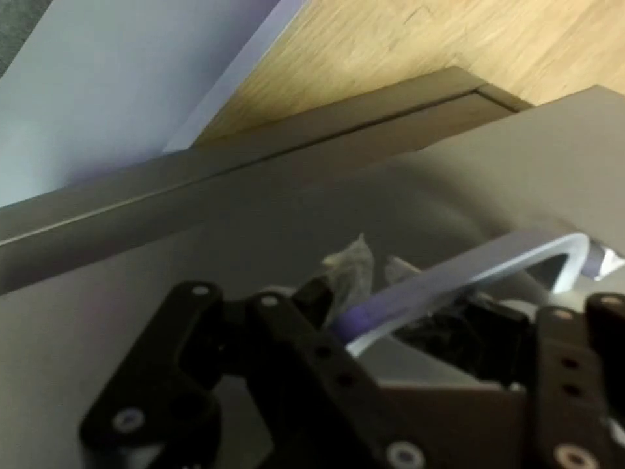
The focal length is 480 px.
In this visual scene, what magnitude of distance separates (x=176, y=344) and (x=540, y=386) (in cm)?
6.9

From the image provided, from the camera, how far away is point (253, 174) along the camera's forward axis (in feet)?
1.011

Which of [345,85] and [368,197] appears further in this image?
[345,85]

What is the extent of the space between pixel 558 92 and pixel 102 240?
1.452ft

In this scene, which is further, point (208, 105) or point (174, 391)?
point (208, 105)

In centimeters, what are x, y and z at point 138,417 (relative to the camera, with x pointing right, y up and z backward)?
(-3.0, -3.2, -8.0)

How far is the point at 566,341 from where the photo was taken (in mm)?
105

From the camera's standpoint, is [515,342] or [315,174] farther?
[315,174]

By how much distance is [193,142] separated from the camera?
34.1 cm

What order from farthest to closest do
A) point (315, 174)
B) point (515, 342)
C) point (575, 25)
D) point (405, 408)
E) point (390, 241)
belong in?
point (575, 25), point (315, 174), point (390, 241), point (515, 342), point (405, 408)

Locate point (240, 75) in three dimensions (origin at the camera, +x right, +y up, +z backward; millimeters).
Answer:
(-50, 110, -327)

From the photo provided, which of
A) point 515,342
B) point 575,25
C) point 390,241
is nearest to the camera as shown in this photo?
point 515,342

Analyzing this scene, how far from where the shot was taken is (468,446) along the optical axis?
3.27 inches

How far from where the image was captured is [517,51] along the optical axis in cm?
42.5

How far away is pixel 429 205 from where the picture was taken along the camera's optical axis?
21.4cm

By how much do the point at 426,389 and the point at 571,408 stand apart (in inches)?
0.96

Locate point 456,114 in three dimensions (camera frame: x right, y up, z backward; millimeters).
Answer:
(101, 85, -346)

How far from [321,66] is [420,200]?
0.570 ft

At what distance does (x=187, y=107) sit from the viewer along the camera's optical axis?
349 mm

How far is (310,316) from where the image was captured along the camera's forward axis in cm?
12.6

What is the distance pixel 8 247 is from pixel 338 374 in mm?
255

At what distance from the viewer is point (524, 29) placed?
41.2 cm

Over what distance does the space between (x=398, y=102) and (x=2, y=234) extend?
0.931 ft
